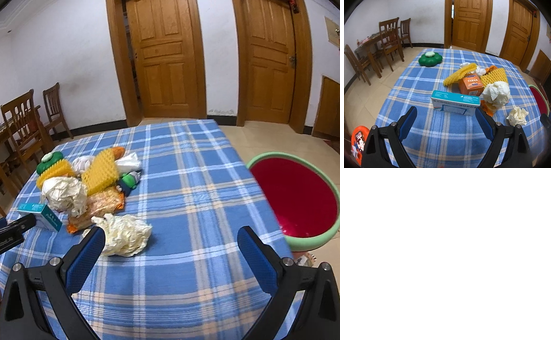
[request] How much more depth does the spot at <482, 48> have than the big paper wad located at <496, 93> (metres)?
[reply] 1.40
[request] How far into the scene is the spot at <423, 39>, counting from the camera (metres)?
[reply] 1.79
[request] Need depth of the teal box located at <456, 102> from the camera. Measure in metres.
[reply] 0.13
[request] Depth of the spot at <386, 130> from the viewer (metres)?
[reply] 0.05
[request] What's the depth of the spot at <476, 25> in this frame (metres)?
[reply] 1.34
[request] What's the range from the camera to the spot at <472, 27> (metres)?
[reply] 1.42
